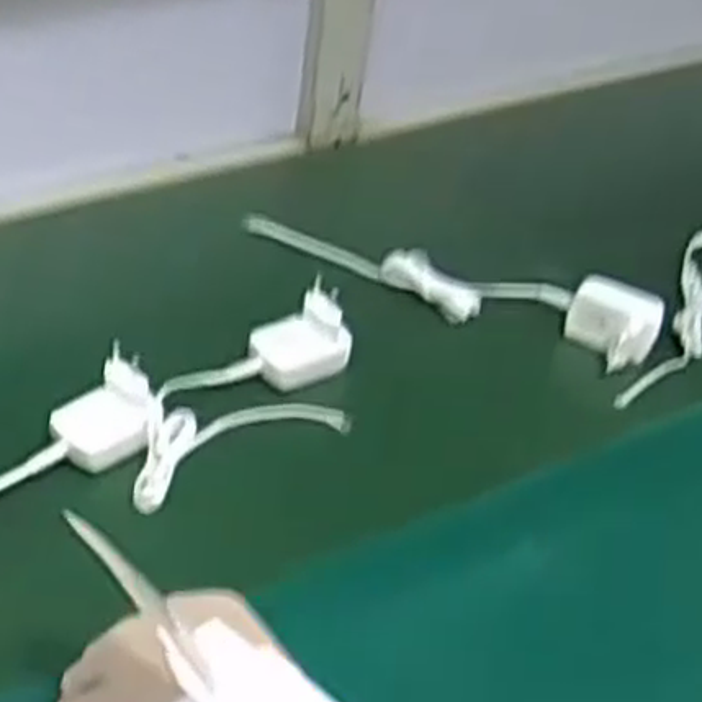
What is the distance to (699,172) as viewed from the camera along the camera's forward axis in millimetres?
1535

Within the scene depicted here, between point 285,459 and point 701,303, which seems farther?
point 701,303

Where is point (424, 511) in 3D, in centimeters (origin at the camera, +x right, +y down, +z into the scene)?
(4.4, 9.5, 70.5)

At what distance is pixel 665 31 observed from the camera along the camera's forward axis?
1738 millimetres

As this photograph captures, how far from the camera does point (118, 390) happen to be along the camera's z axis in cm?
70.0

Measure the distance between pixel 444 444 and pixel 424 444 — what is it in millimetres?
12

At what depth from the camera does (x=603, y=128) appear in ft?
5.265

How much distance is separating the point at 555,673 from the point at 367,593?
0.118 meters

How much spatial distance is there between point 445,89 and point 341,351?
46.53 inches

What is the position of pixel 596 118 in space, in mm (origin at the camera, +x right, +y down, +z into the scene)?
(319, -300, 1611)

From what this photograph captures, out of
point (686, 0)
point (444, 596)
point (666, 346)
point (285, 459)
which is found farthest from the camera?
point (686, 0)

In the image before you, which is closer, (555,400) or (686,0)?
(555,400)

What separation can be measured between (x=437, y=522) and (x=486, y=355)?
17.7 cm

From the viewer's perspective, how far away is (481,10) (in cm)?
186.1

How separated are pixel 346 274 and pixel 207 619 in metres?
0.405

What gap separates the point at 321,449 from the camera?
743mm

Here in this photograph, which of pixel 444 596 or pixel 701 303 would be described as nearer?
pixel 444 596

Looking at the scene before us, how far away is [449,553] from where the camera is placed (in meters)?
0.681

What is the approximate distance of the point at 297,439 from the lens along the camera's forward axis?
0.749 meters

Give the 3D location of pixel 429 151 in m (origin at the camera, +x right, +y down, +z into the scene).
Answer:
(0.065, -0.165, 1.019)

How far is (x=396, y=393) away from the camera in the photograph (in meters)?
0.784

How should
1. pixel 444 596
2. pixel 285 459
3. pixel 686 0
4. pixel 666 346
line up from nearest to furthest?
pixel 444 596, pixel 285 459, pixel 666 346, pixel 686 0

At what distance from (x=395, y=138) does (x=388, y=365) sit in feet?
0.946
